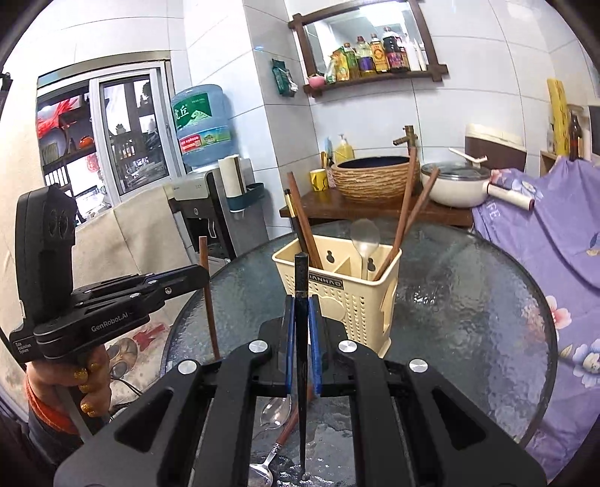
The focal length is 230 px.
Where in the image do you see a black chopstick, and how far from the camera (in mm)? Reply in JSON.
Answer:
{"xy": [301, 285], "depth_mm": 120}

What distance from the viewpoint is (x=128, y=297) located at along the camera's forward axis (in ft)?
0.347

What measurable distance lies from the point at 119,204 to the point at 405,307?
3.824 ft

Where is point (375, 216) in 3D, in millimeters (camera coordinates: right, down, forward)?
(272, -91, 795)

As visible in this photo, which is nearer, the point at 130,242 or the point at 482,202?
the point at 482,202

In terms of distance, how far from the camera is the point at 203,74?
95.0 cm

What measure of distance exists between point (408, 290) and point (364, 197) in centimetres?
52.3

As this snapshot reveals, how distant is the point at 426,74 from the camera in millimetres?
731

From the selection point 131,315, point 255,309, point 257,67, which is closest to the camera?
point 131,315

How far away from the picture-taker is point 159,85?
0.871 m

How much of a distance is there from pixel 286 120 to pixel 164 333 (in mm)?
1035

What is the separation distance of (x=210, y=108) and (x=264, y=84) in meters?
0.268

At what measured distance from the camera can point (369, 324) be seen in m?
0.230

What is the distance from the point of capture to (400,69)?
29.55 inches

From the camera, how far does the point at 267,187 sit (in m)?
1.094

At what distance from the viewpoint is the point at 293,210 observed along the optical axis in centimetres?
31.1

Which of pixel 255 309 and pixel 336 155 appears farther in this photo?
pixel 336 155

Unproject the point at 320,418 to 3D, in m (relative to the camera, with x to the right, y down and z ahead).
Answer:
(0.024, 0.215, 0.219)
